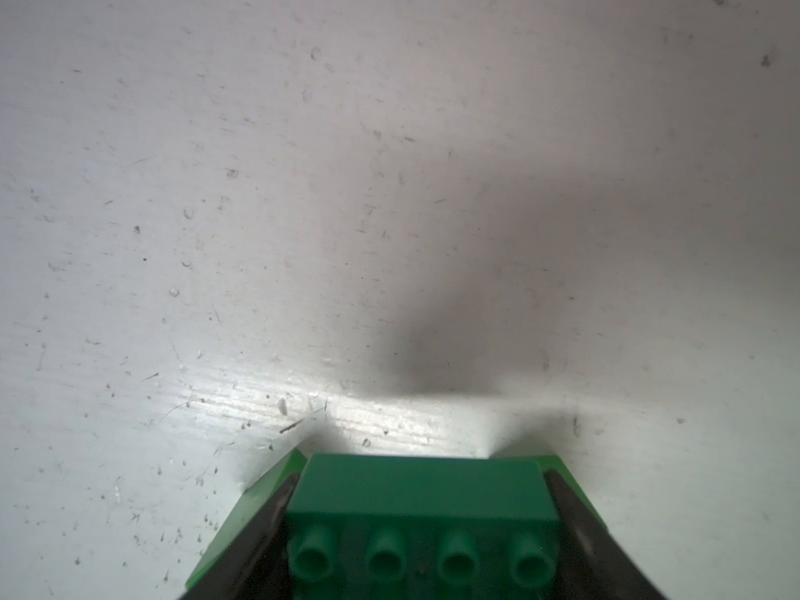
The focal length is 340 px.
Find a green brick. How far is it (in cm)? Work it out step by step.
Location: (400, 528)
Edge pixels: (288, 527), (559, 527)
Size in the image = 559 - 288 = 271 px
Physical size ≈ 5.8 cm
Distance = focal length · physical size / size in the image = 340 · 5.8 / 271 = 7.3 cm
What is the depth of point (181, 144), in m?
0.120
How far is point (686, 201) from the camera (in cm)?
13.4
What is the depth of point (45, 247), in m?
0.123
